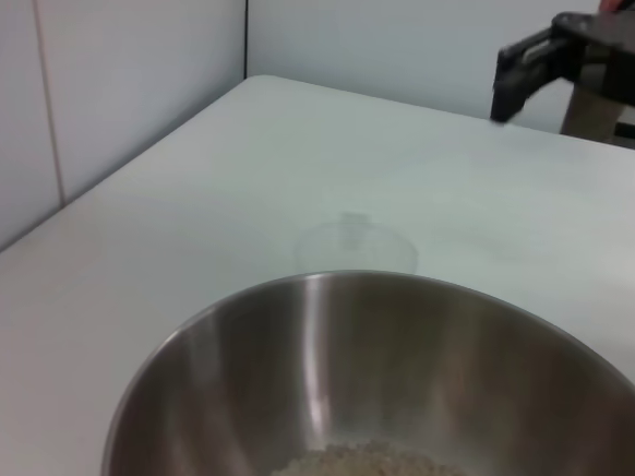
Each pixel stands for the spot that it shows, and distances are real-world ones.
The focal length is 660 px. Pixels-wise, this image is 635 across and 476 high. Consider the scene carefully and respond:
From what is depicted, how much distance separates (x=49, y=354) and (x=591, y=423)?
0.978 feet

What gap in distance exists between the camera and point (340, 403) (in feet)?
1.160

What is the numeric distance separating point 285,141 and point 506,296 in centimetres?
28.7

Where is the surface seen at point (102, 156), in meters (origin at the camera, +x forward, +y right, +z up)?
(0.574, -0.186, 0.070)

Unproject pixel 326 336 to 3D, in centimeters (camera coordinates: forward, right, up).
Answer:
(34.4, 0.5, -5.1)

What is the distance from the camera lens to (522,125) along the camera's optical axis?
77.5 centimetres

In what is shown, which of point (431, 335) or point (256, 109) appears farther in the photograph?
point (256, 109)

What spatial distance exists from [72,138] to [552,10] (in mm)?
496

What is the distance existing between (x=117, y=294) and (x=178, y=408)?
18.1 centimetres

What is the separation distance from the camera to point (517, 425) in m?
0.329

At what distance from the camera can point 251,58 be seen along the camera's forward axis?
2.779ft

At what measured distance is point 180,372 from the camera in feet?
0.938

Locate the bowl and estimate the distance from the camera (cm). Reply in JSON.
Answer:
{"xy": [323, 370], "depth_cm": 34.8}

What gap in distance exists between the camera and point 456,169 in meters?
0.643

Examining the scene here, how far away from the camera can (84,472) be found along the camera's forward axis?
33.2 cm

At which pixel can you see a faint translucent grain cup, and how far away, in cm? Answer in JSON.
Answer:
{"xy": [356, 244], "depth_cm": 52.2}

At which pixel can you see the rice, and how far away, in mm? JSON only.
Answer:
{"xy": [378, 473], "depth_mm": 342}

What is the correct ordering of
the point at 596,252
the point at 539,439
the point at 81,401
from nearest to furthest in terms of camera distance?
the point at 539,439
the point at 81,401
the point at 596,252

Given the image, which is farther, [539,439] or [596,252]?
[596,252]

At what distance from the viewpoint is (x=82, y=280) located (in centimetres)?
45.6
